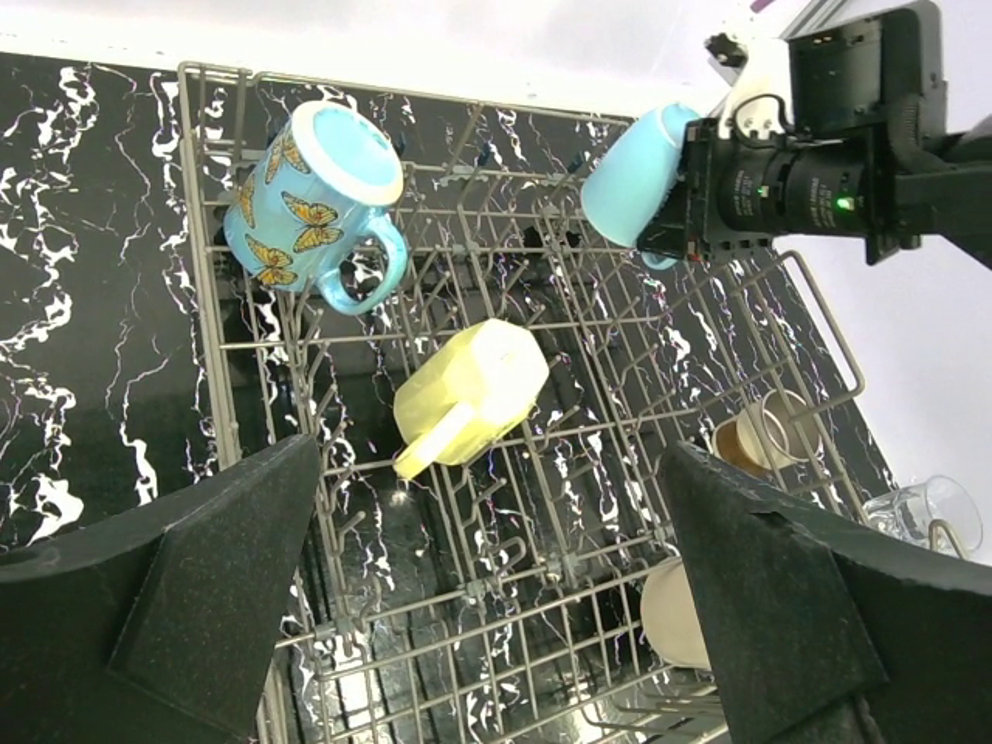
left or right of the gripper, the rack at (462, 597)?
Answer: Left!
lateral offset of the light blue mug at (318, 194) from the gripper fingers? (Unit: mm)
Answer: My estimate is 113 mm to the left.
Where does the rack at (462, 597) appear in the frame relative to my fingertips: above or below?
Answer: In the frame, the rack at (462, 597) is below the fingertips.
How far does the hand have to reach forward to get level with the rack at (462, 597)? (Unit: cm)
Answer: The rack at (462, 597) is 9.8 cm ahead.
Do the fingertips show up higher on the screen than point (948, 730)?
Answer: Yes.
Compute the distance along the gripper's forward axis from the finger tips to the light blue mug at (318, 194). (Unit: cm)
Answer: It's 25.2 cm.
